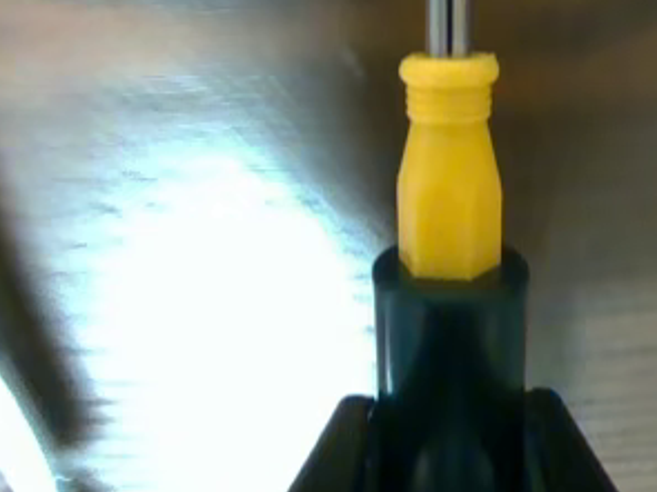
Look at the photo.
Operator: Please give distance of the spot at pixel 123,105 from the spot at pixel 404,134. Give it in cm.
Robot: 4.0 cm
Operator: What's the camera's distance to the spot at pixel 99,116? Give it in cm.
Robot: 10.8 cm
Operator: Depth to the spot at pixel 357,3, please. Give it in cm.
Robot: 9.6 cm
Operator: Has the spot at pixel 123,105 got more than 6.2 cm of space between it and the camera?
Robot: Yep
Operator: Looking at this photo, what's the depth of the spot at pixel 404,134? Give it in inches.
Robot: 4.1 in
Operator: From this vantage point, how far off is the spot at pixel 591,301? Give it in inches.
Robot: 4.4 in
